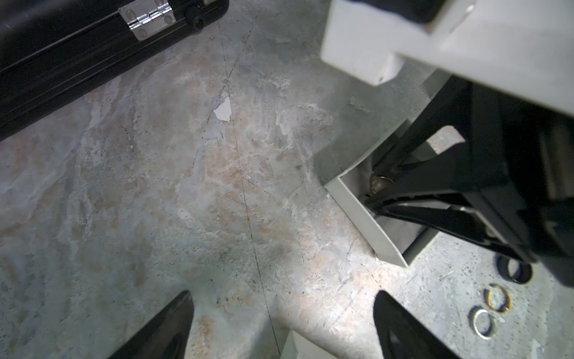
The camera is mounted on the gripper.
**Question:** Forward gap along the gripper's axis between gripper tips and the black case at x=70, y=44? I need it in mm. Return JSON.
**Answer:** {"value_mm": 95}

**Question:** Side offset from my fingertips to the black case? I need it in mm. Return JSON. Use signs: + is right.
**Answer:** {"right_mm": -141}

